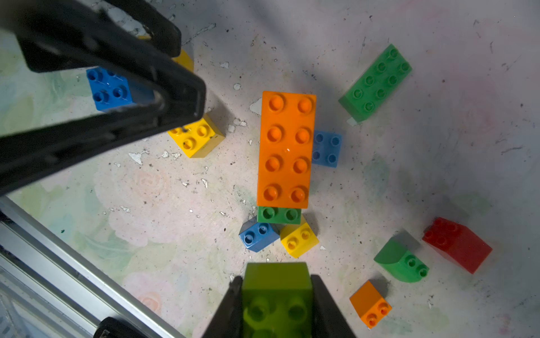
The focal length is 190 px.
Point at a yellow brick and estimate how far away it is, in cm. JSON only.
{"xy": [197, 136], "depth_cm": 16.5}
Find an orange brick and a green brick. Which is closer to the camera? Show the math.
Orange brick: at (285, 149), depth ≈ 11.1 cm
Green brick: at (279, 215), depth ≈ 13.3 cm
Compare the depths: 11.1 < 13.3
Answer: orange brick
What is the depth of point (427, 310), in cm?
23.1
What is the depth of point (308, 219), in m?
0.217
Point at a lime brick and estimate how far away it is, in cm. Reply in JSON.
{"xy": [275, 295], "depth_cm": 7.9}
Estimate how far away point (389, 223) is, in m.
0.221
